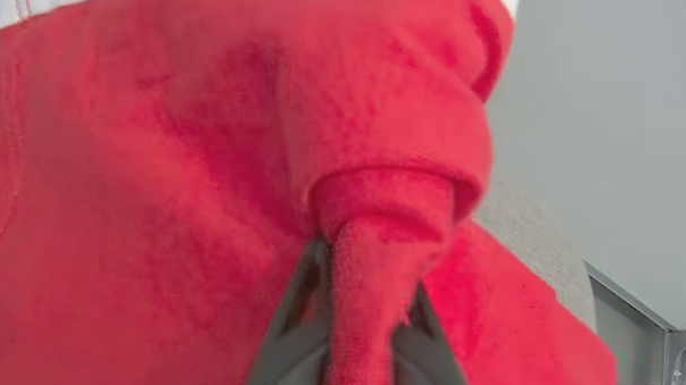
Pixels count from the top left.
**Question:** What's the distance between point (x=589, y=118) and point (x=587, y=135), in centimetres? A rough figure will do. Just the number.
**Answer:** 3

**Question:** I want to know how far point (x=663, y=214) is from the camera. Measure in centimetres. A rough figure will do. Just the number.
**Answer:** 72

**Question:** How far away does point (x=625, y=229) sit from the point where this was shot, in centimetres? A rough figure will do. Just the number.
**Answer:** 77

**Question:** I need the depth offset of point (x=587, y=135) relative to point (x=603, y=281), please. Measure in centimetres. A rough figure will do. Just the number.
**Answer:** -23

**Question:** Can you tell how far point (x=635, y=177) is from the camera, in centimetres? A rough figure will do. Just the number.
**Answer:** 68

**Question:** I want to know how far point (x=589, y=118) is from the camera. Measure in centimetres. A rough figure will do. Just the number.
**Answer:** 62

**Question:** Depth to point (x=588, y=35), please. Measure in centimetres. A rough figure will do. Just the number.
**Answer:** 54

